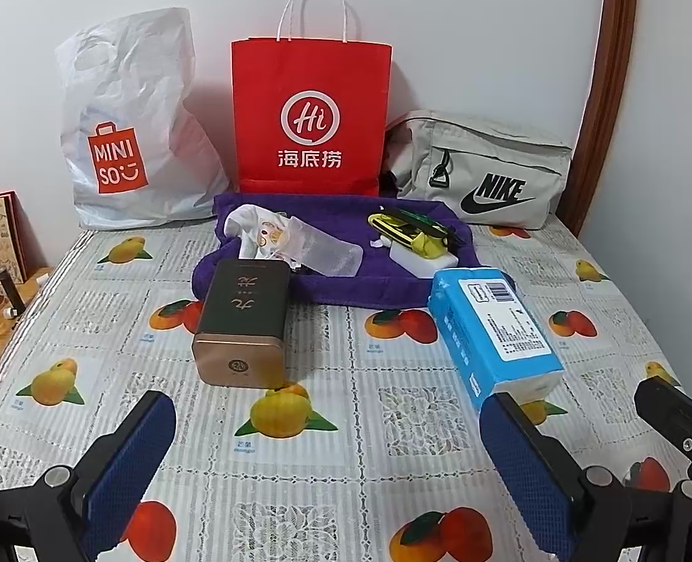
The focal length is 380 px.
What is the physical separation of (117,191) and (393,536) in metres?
0.532

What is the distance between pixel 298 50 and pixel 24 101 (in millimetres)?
570

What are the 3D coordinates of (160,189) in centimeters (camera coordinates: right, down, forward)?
(-26.0, -13.0, 48.3)

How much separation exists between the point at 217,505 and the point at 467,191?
0.558m

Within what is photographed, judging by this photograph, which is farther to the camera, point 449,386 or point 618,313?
point 618,313

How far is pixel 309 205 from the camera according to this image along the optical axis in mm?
579

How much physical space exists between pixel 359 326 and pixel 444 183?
1.001 feet

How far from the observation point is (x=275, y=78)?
479mm

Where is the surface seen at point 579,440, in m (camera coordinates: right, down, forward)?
(0.239, 0.160, 0.312)

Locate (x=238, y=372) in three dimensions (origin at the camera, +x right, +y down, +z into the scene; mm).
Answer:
(-96, 82, 327)

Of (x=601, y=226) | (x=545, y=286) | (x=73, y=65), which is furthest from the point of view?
(x=601, y=226)

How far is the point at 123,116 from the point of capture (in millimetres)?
400

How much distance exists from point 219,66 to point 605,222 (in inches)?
33.21

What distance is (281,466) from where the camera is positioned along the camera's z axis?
28.2 cm

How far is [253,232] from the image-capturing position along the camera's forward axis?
457 millimetres

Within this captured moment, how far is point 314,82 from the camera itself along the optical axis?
0.488 m

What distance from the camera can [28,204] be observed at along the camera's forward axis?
24.42 inches

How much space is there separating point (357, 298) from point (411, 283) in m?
0.063

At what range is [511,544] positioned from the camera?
23.2cm

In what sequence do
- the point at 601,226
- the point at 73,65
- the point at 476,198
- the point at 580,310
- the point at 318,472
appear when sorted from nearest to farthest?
the point at 318,472
the point at 73,65
the point at 580,310
the point at 476,198
the point at 601,226

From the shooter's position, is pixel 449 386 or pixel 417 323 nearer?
pixel 449 386

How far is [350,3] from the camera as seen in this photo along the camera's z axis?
0.518 meters
